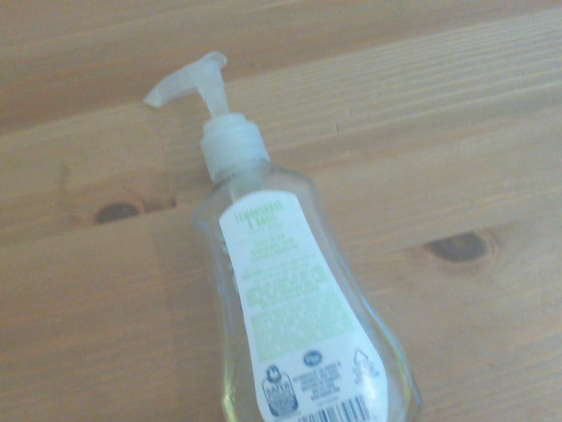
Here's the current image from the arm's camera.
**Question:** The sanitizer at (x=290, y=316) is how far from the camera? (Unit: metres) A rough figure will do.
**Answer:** 0.19m

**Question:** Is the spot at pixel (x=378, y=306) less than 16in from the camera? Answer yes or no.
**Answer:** yes

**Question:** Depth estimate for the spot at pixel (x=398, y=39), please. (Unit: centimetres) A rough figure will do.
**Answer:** 27cm

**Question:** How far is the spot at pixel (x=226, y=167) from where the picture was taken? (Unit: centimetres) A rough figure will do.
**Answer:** 22cm

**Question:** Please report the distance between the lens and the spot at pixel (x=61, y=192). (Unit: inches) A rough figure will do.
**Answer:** 10in

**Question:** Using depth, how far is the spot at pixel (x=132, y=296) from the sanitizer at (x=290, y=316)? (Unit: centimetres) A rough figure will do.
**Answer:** 8cm

